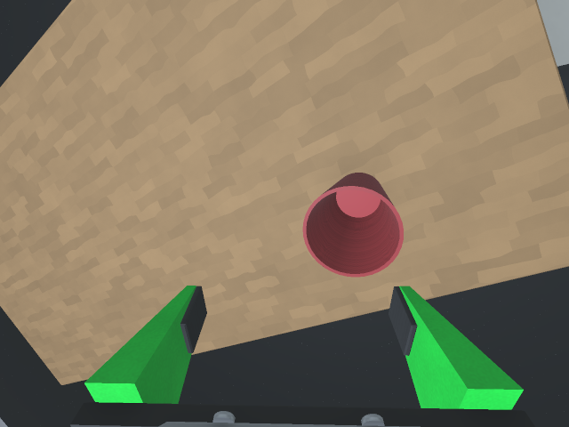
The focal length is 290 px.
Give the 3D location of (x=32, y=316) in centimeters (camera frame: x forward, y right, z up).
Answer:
(62.6, -55.1, -22.5)

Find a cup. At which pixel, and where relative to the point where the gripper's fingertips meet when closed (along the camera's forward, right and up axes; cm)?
(354, 227), offset (20.3, 7.3, 1.9)

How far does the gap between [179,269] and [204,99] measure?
10.25 inches

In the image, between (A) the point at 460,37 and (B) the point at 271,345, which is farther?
(B) the point at 271,345

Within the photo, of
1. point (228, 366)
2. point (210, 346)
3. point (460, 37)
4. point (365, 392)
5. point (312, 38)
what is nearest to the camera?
point (460, 37)

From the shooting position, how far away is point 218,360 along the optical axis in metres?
1.751

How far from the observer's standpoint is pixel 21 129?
453 mm

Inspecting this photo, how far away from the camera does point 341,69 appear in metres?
0.296

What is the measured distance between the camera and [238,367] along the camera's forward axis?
1.719 metres

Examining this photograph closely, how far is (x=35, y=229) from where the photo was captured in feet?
1.725

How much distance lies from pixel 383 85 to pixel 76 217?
511mm

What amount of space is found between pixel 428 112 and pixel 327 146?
4.18 inches

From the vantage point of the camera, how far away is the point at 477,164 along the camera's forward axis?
0.949 feet

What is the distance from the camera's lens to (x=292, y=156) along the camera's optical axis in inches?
13.45

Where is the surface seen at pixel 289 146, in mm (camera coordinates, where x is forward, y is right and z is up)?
(339, 6, 79)

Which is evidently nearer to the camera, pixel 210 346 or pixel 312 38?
pixel 312 38

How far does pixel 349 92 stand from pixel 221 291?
0.331 metres

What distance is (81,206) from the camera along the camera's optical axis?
1.547ft
